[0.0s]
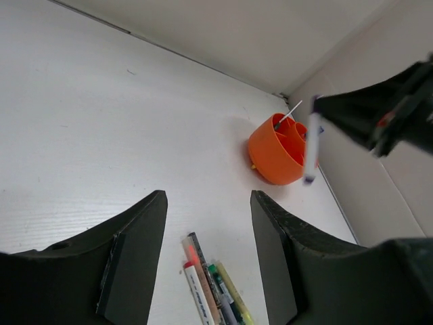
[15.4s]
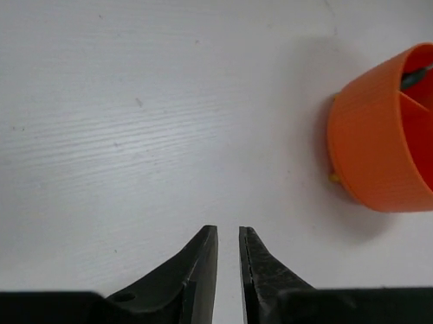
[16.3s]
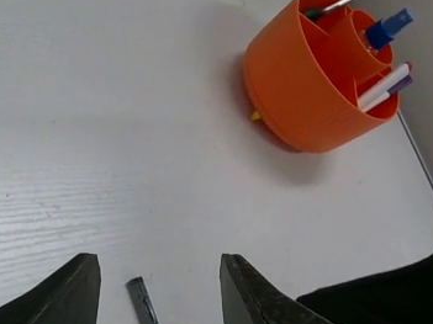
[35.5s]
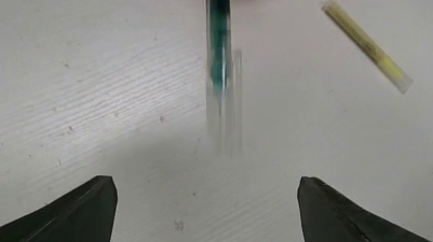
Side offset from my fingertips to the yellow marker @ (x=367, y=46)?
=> Looks like 6.1 in to the right.
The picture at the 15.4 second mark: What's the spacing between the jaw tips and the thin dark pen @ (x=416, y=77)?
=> I estimate 9.3 in.
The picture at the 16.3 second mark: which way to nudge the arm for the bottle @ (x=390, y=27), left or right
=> The bottle @ (x=390, y=27)? right.
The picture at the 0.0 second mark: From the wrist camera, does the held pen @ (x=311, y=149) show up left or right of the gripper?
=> For the held pen @ (x=311, y=149), it's right.
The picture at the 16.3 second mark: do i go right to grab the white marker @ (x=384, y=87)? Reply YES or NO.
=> YES
